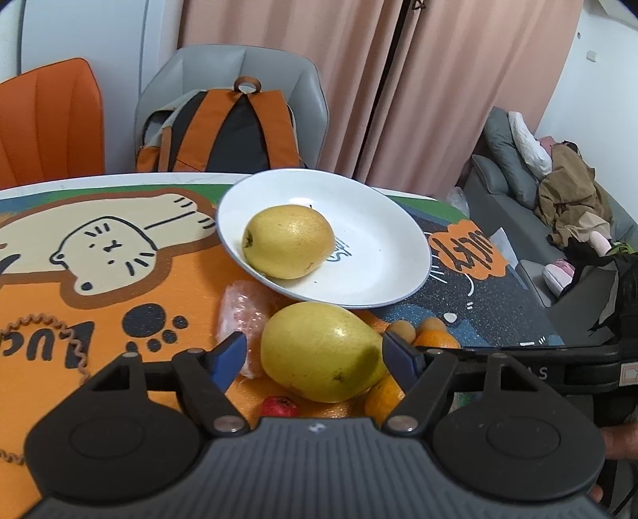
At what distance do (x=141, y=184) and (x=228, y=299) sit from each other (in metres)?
0.239

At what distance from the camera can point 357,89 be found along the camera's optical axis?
4.171 ft

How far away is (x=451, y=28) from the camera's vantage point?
3.474 ft

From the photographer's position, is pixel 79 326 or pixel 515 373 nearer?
pixel 515 373

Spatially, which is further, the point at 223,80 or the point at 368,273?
the point at 223,80

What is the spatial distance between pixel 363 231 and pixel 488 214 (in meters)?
1.713

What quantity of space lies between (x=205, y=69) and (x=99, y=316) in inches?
26.53

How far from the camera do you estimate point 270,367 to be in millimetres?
168

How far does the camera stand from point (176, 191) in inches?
12.99

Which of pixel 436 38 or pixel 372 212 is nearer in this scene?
pixel 372 212

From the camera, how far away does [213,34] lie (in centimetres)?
95.0

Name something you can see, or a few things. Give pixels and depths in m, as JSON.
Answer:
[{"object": "yellow-green pear", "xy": [321, 351], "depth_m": 0.159}]

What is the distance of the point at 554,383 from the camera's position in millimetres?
101

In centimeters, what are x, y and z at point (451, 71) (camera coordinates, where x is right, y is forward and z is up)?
(76.3, 126.8, 108.7)

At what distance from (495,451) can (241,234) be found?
0.242 metres

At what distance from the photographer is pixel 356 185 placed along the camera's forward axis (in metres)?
0.350

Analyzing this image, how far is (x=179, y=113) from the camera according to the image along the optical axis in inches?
21.52

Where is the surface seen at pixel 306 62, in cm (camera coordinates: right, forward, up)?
(-2.4, 62.5, 51.8)
